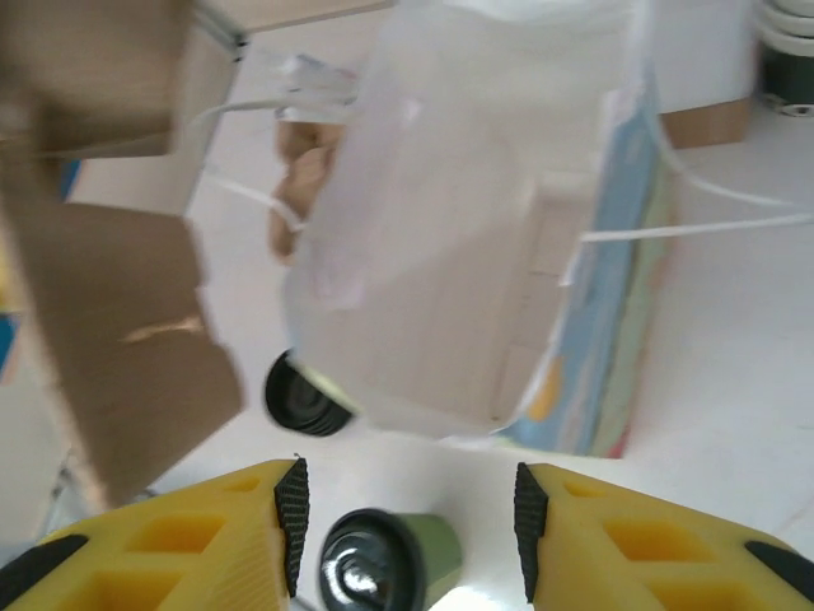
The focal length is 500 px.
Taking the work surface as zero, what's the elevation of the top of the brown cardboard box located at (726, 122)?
45 millimetres.
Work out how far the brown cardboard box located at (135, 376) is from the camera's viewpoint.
125 millimetres.
